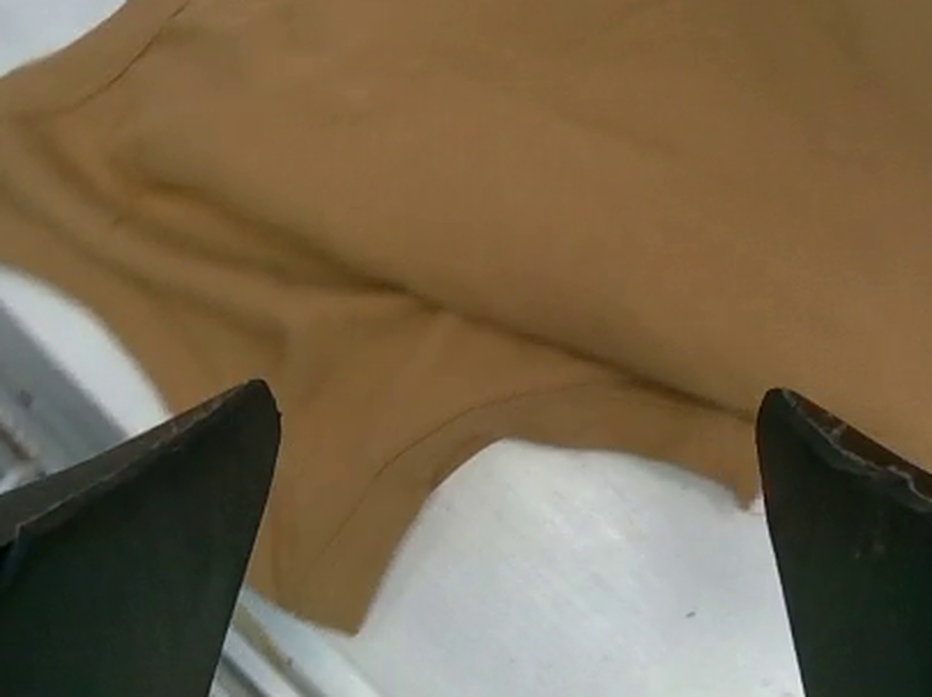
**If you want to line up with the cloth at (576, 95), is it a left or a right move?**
I'd say right.

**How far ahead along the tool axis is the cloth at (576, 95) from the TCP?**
Close to 18 cm.

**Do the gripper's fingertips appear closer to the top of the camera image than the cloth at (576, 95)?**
No.

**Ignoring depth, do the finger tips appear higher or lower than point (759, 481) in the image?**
The finger tips are higher in the image.

